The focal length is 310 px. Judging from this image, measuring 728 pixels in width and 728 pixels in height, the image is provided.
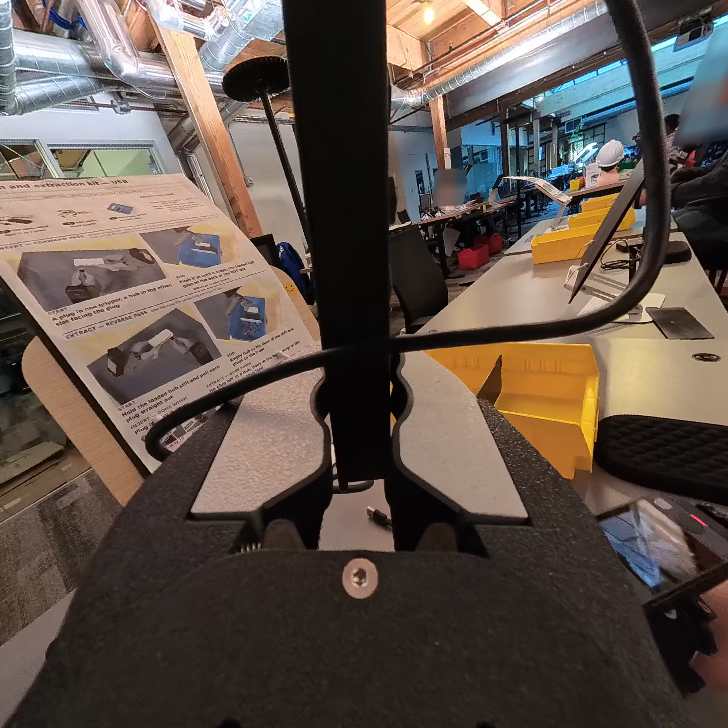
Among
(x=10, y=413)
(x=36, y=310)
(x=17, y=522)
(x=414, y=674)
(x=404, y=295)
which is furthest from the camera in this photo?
(x=10, y=413)

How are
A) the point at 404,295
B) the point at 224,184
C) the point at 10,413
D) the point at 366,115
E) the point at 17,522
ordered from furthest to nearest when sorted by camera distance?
the point at 10,413 → the point at 224,184 → the point at 17,522 → the point at 404,295 → the point at 366,115

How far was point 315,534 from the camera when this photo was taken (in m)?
0.326

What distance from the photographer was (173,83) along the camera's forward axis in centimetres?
252.6

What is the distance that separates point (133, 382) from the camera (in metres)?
0.343

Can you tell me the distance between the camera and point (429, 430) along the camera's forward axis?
82 millimetres

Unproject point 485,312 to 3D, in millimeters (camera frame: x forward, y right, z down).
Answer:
(1101, 438, -186)

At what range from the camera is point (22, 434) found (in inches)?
125.12

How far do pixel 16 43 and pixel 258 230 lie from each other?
5.966ft

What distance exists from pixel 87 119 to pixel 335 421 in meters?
4.490

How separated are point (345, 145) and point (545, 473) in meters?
0.088

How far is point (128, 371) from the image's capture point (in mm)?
342

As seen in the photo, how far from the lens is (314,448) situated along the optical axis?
3.01 inches

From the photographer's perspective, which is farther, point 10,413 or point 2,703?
point 10,413

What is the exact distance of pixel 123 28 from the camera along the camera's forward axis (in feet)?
7.668

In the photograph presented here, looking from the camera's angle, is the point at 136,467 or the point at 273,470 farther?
the point at 136,467

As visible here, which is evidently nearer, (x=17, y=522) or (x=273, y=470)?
(x=273, y=470)

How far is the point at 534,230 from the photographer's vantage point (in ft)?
7.690

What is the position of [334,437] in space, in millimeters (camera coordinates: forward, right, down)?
(109, -11, 26)

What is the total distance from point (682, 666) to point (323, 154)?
0.286 meters

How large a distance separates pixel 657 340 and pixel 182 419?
0.858 metres

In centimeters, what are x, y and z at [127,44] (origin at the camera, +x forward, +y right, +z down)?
(235.9, -182.4, -245.8)

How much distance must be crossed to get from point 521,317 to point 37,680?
111.7 cm
